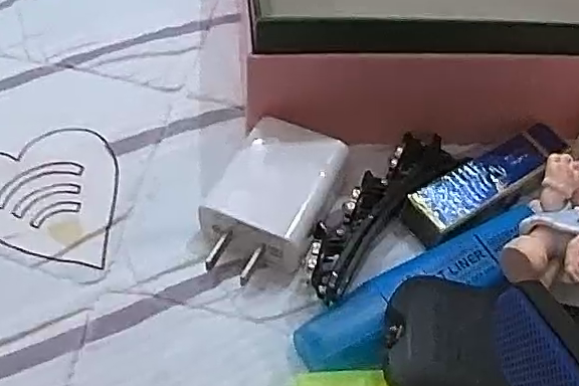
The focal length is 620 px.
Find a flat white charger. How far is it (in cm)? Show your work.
Pixel: (273, 206)
Endpoints: (227, 166), (321, 217)
Size in pixels = √((321 − 227)² + (217 − 166)²) = 107 px
Real size ≈ 3.8 cm
Distance from the camera = focal length × real size / size in pixels = 620 × 3.8 / 107 = 22.0 cm
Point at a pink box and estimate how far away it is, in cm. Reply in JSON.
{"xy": [407, 88], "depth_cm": 23.0}
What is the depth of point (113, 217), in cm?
21.8
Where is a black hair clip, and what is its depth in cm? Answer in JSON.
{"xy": [361, 231], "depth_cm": 20.0}
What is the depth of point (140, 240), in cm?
21.2
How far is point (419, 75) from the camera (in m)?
0.226
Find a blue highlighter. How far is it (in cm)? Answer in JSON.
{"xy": [356, 325], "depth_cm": 17.5}
